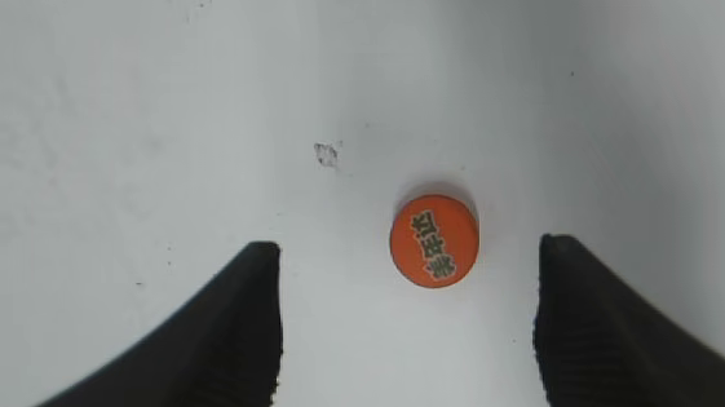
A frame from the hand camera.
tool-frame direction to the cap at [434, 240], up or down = down
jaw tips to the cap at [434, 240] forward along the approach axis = 6 cm
